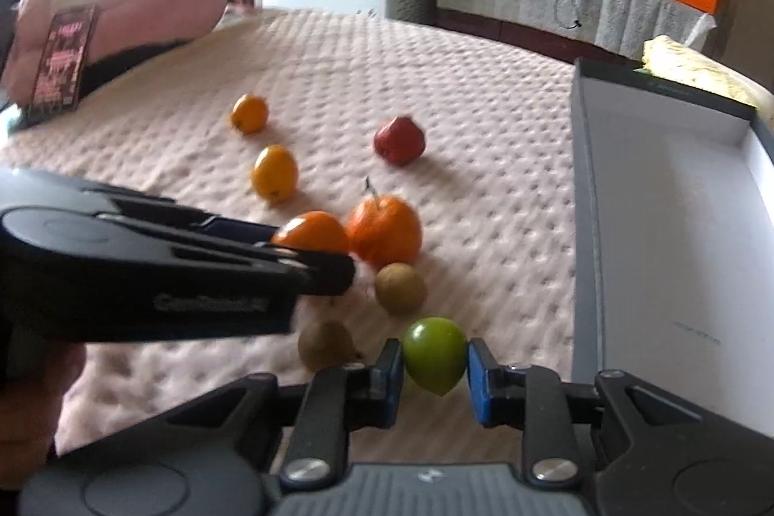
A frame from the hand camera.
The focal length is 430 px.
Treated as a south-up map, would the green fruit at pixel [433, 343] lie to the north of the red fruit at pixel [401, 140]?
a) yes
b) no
a
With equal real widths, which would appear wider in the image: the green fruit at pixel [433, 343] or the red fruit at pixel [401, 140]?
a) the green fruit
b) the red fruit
a
